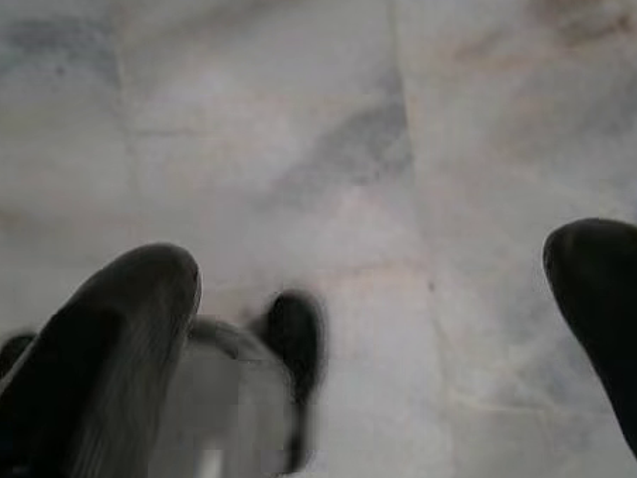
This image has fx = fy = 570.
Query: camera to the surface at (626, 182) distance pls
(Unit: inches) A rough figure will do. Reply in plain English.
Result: The surface at (626, 182) is at a depth of 27 inches.
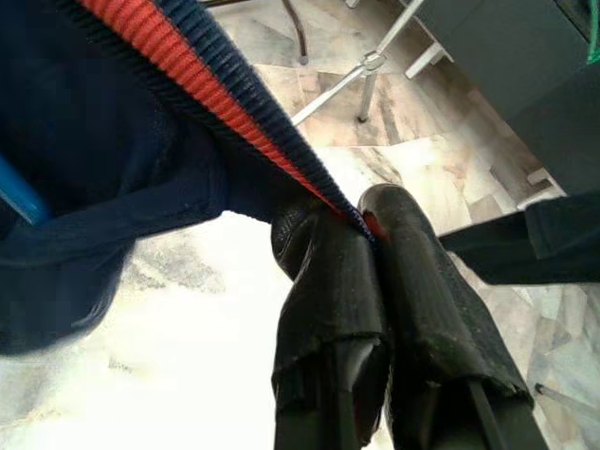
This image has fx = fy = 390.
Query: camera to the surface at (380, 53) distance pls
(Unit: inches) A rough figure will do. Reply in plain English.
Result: The surface at (380, 53) is at a depth of 37 inches.
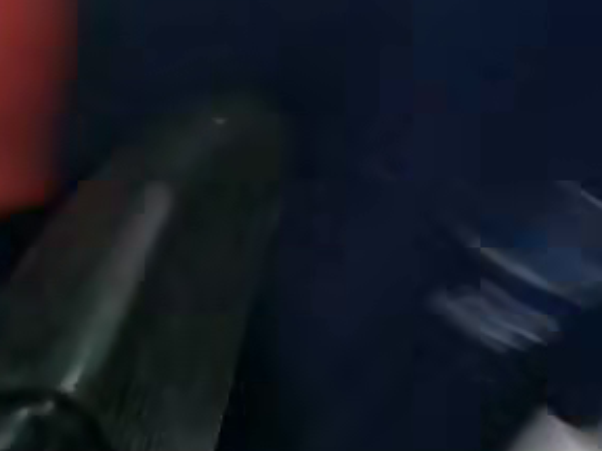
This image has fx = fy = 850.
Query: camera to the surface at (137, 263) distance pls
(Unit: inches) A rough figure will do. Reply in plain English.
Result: The surface at (137, 263) is at a depth of 3 inches.
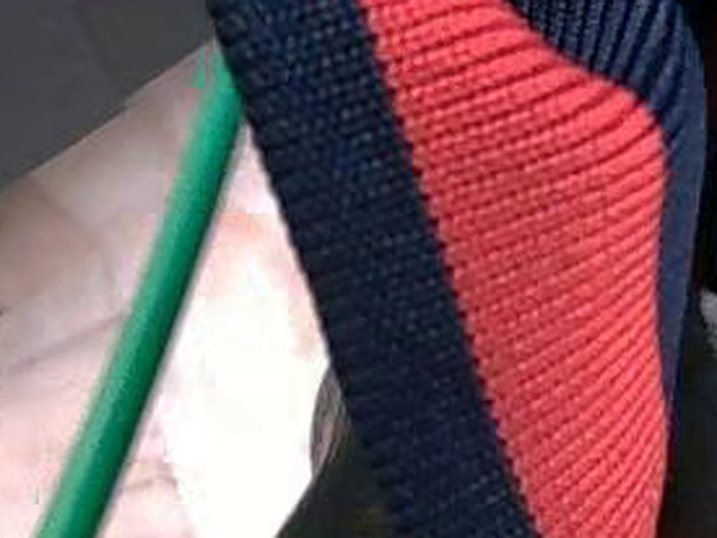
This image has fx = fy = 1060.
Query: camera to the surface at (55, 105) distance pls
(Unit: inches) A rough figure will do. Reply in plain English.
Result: The surface at (55, 105) is at a depth of 34 inches.
